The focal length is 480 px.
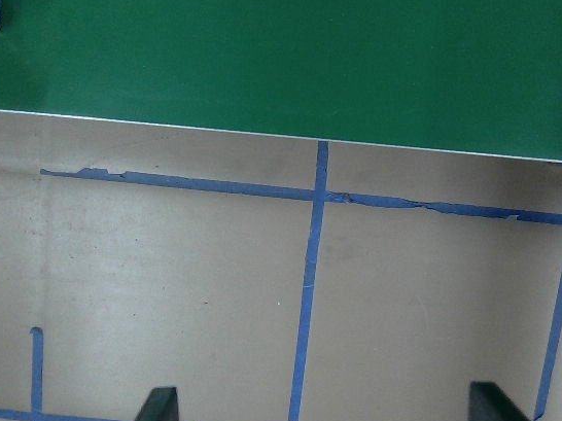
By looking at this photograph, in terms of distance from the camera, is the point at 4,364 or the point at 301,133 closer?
the point at 301,133

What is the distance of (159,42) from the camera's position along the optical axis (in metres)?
0.35

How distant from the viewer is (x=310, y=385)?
454mm

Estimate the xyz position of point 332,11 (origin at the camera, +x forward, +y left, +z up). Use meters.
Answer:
(0.347, -0.037, 0.143)

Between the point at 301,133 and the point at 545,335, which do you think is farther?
the point at 545,335

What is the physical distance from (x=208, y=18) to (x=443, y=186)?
9.67 inches

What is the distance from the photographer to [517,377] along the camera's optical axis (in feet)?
1.49

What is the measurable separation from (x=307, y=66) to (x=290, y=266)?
0.18 meters

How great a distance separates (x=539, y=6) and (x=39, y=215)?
17.42 inches

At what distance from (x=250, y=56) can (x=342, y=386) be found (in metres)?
0.31

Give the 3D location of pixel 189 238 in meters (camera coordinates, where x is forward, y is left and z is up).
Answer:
(0.438, 0.083, -0.025)

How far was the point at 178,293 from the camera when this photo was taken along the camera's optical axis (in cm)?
44.4

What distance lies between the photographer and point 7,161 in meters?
0.43

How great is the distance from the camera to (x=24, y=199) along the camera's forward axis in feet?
1.42

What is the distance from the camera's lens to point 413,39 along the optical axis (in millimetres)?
349

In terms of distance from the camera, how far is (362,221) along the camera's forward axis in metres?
0.44

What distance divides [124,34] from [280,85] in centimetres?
11.8

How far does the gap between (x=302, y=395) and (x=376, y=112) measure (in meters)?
0.28

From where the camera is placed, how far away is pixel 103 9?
347 millimetres

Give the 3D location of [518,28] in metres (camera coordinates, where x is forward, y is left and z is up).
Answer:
(0.349, -0.172, 0.133)

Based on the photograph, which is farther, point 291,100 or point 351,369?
point 351,369
